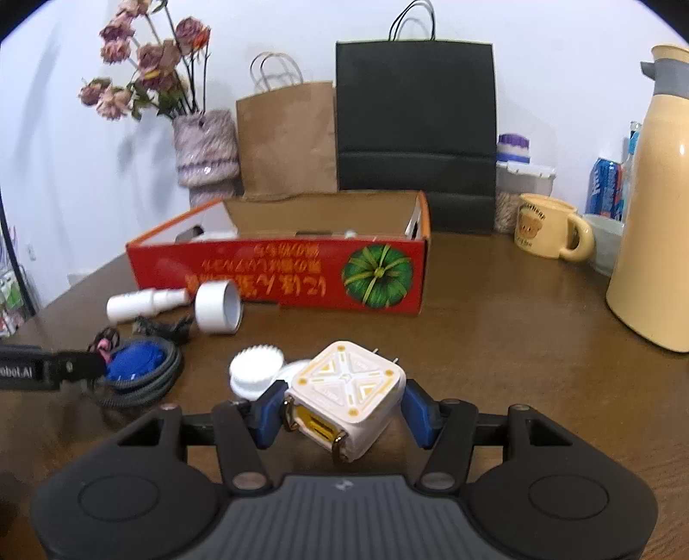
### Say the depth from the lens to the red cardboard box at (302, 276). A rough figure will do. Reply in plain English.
In camera coordinates, the red cardboard box at (302, 276) has a depth of 28 cm.

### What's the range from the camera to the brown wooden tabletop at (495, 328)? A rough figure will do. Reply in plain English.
The picture puts the brown wooden tabletop at (495, 328) at a depth of 26 cm.

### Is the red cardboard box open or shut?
The red cardboard box is open at the top.

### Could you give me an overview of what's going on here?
A black gripper with blue pads is at a brown table, with a white cube-shaped plug adapter between its jaws. Around it are a coiled cable, white plastic pieces and a red cardboard box. Paper bags, a vase of flowers, a mug and a tall pitcher stand toward the back and sides.

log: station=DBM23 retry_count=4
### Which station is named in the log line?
The station is DBM23.

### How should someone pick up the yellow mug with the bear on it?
By its handle, keeping it upright.

